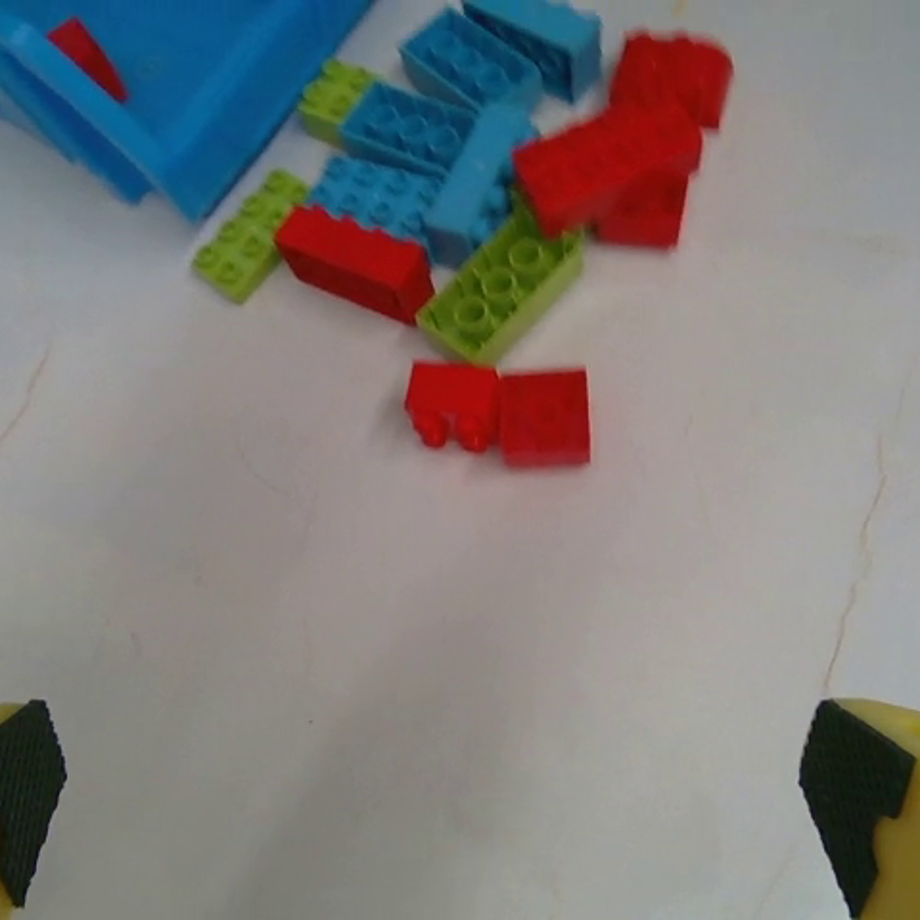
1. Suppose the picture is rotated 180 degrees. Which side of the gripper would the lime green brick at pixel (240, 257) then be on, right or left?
Right.
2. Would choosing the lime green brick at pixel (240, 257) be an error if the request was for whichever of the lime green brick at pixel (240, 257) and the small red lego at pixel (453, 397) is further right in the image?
Yes.
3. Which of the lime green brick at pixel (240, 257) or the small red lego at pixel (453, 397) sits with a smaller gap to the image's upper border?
The lime green brick.
